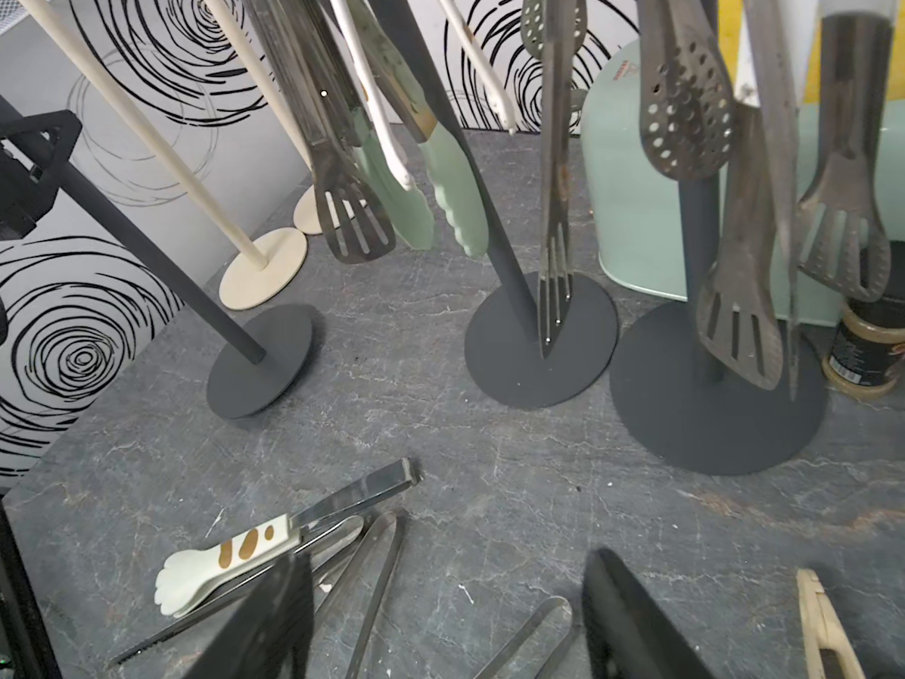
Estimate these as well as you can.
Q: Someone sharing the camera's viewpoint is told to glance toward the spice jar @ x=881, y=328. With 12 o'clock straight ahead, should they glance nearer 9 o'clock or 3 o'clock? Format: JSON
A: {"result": "3 o'clock"}
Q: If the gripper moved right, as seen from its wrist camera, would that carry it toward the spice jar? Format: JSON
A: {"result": "yes"}
